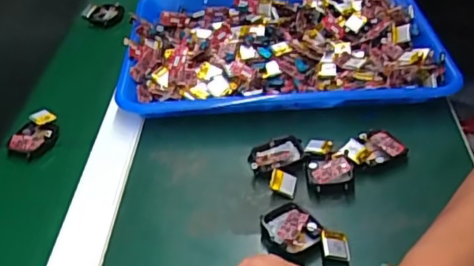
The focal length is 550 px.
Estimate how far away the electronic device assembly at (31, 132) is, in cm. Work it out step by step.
Edges: (50, 111), (10, 155)
Real size ~ 5.8 cm
Size in pixels = sqrt((50 - 10)**2 + (155 - 111)**2) = 59 px
Distance from the camera = focal length * real size / size in pixels = 550 * 5.8 / 59 = 54.1 cm
